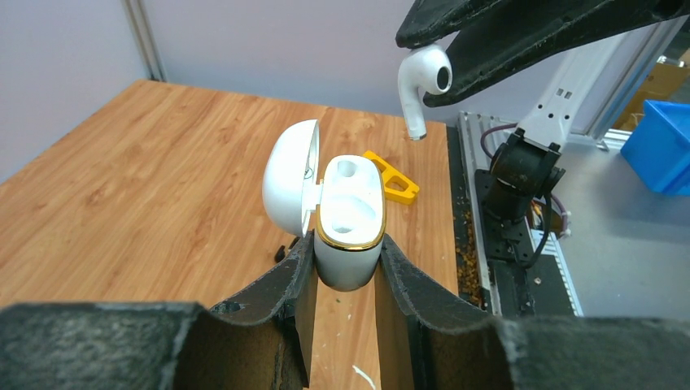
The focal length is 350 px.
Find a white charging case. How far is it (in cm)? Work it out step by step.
Location: (346, 201)
Opposite edges: (278, 139), (378, 258)
Apparent span = √((378 - 278)² + (258 - 139)²) = 155 px
Real span ≈ 4.9 cm
Depth = focal length × real span / apparent span = 350 × 4.9 / 155 = 11.1 cm
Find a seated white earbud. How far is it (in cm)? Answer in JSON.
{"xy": [425, 72], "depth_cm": 10.4}
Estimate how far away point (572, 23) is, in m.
0.108
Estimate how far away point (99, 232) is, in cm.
49.0
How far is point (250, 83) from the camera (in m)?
0.827
